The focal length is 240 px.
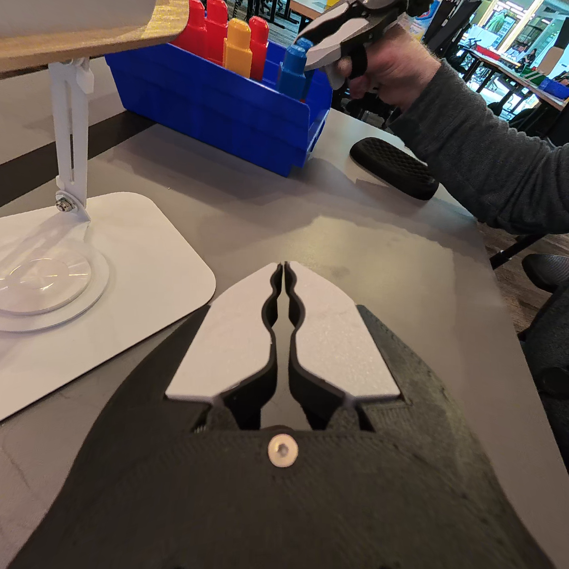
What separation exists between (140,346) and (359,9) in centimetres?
47.8

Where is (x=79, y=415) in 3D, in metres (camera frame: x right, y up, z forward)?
(-0.131, -0.084, 0.153)

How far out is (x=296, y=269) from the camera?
0.117 meters

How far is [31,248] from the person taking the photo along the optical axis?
0.639ft

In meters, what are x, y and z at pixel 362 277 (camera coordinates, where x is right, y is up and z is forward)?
(0.096, 0.008, 0.292)

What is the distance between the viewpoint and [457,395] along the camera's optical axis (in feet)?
0.769

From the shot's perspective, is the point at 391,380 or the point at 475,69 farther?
the point at 475,69

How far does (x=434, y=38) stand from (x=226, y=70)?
198.0 cm

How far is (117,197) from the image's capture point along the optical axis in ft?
0.842

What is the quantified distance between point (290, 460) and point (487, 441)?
0.269m

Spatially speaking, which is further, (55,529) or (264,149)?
(264,149)

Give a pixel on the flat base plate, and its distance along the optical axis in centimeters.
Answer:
[108, 292], 19.8 centimeters

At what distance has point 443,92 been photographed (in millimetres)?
337

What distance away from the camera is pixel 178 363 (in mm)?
71

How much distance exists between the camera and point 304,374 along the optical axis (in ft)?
0.225

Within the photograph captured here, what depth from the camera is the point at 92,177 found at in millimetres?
267

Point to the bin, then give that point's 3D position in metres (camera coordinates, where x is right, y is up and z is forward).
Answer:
[215, 123], at (-0.096, 0.224, 0.332)

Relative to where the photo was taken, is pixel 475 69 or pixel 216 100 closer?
pixel 216 100

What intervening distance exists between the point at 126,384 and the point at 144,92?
1.370 ft
